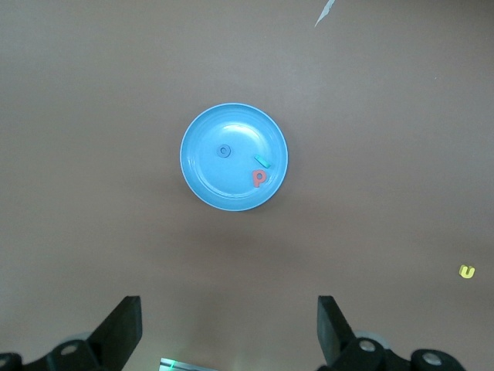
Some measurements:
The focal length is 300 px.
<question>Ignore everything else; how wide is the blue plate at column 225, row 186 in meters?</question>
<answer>approx. 0.198 meters</answer>
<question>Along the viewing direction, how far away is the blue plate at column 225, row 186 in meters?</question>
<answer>approx. 0.576 meters</answer>
